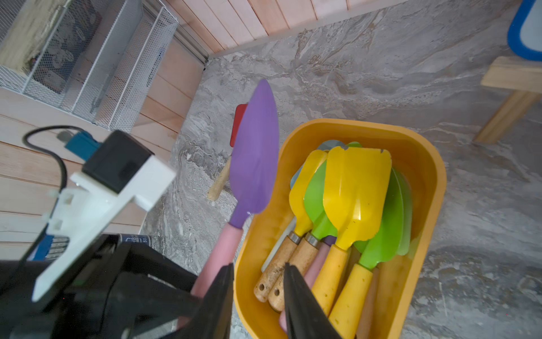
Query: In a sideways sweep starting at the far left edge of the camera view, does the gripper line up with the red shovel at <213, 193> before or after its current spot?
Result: before
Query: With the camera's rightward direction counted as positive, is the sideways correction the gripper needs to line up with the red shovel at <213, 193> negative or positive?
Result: negative
